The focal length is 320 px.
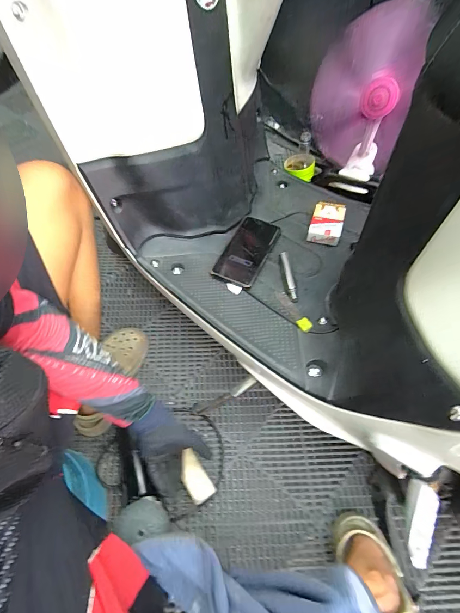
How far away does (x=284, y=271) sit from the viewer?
61.4cm

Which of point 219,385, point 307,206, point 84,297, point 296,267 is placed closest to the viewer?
point 84,297

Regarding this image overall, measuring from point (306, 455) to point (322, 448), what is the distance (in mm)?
43

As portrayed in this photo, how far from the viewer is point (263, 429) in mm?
751

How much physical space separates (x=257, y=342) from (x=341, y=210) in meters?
0.353

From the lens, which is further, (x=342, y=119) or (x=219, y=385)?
(x=342, y=119)

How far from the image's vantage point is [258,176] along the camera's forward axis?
2.613 feet

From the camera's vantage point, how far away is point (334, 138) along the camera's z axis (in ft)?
3.530

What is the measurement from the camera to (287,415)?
0.777 metres

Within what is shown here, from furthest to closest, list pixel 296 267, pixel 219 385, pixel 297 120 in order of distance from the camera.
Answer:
pixel 297 120 → pixel 219 385 → pixel 296 267

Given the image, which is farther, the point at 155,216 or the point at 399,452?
the point at 155,216

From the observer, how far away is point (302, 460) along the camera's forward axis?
716 mm

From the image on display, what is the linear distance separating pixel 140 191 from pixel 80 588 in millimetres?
555

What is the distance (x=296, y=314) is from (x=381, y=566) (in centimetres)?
46.0

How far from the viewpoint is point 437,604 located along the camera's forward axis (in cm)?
59.1

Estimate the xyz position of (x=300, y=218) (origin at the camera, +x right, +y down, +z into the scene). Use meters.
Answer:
(0.149, -0.185, 0.717)

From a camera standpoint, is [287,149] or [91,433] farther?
[287,149]

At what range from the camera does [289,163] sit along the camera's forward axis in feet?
3.763

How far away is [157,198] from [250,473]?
2.003ft

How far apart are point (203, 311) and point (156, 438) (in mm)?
231

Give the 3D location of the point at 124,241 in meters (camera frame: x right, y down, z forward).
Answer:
(-0.199, -0.118, 0.591)

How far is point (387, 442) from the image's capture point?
14.84 inches

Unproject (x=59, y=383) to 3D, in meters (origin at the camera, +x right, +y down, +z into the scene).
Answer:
(-0.239, 0.109, 0.415)
